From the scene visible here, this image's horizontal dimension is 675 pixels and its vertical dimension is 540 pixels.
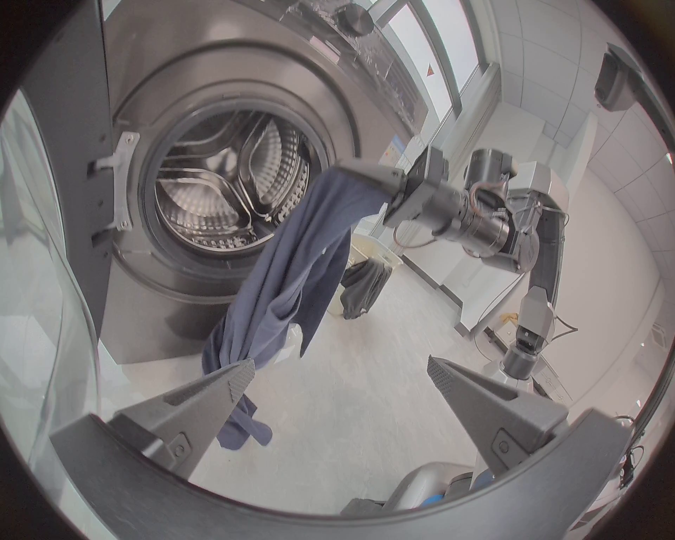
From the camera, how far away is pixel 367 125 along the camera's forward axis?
0.929 feet

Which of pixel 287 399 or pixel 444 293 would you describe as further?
pixel 444 293

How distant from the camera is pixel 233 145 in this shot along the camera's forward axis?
0.389m

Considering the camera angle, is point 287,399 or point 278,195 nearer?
point 287,399

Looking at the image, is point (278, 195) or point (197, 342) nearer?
point (197, 342)

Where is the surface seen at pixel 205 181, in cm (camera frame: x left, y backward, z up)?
(36.6, -41.1, 24.6)

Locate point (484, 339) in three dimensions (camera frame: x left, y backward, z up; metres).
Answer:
(-1.902, -1.851, -0.889)

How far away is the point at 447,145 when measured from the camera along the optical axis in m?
1.522

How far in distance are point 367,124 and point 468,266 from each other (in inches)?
103.08

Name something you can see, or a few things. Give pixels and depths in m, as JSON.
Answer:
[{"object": "garment", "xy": [291, 271], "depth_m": 0.195}]

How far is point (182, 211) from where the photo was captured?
400mm

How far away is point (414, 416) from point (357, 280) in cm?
63.0

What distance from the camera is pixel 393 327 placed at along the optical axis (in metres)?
1.074

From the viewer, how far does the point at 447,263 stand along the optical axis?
2.230 meters

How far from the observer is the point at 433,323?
1.434 metres

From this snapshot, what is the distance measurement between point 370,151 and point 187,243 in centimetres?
40.9

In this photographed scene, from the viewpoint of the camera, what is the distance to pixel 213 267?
30.7cm

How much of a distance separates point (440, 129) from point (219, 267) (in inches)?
95.33
